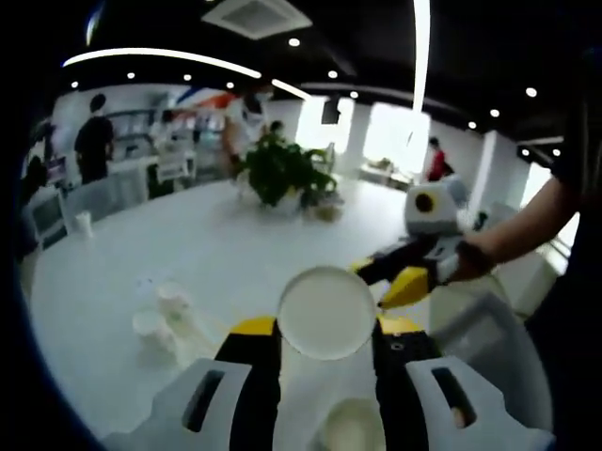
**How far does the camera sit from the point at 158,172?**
1.84 m.

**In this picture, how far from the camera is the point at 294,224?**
0.74 m.

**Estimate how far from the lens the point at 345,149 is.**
4.76 m.

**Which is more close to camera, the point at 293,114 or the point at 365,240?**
The point at 365,240.

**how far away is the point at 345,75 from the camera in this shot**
3.49 m.

